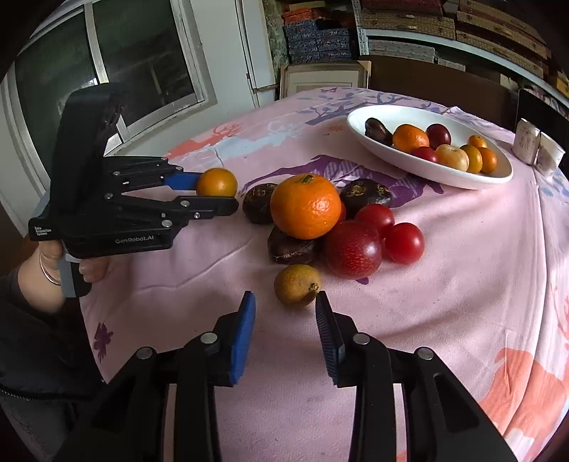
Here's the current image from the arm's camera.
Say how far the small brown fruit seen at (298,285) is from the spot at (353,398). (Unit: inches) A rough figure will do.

3 in.

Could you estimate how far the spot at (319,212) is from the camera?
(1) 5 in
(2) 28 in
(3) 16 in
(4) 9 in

1

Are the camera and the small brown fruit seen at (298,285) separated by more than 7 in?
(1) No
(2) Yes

1

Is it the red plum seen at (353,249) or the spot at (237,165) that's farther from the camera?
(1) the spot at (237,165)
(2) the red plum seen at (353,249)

1

